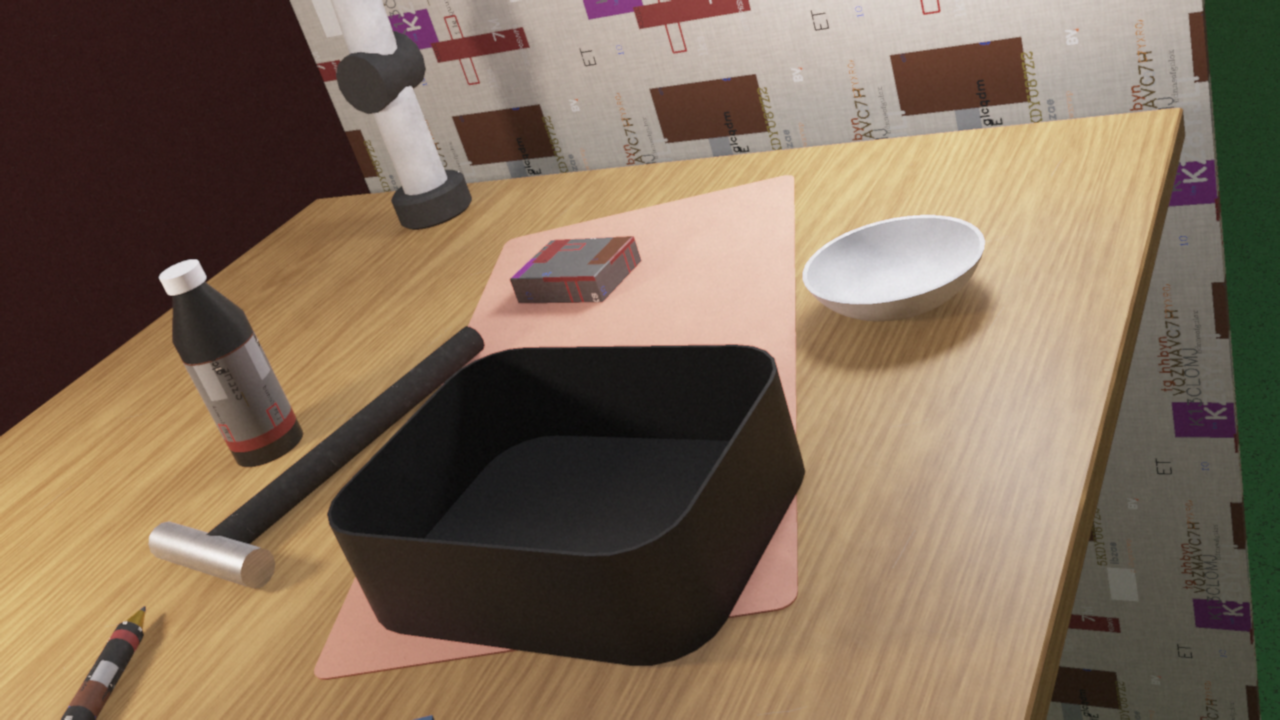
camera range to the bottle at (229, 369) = 38 inches.
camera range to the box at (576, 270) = 42 inches.
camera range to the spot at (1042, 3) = 46 inches.
